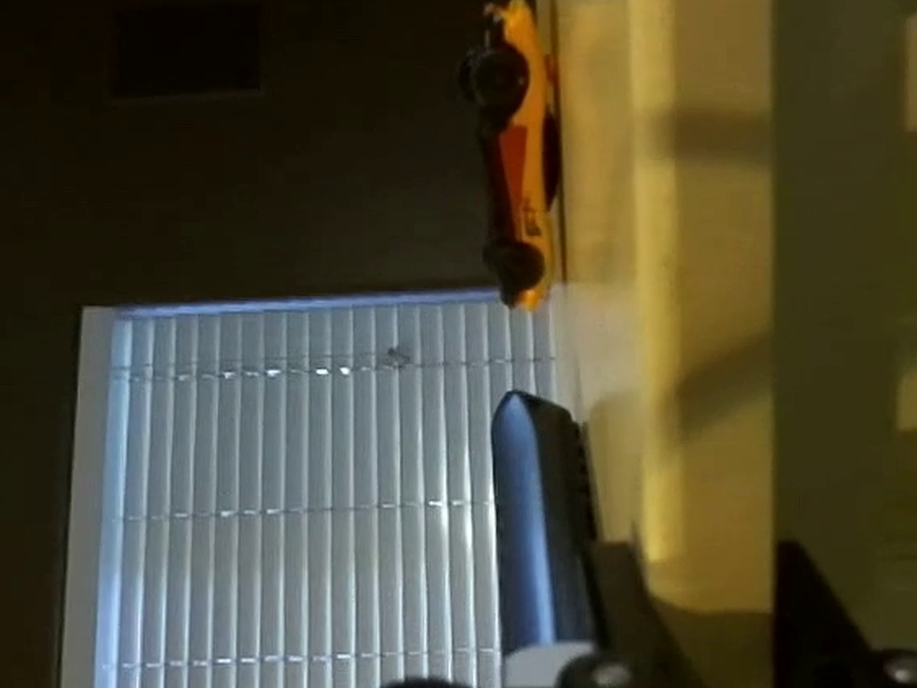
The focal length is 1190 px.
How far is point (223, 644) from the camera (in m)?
2.155
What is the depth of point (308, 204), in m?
2.373
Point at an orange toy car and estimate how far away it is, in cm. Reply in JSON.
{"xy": [525, 160], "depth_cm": 28.1}
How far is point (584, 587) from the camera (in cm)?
15.7
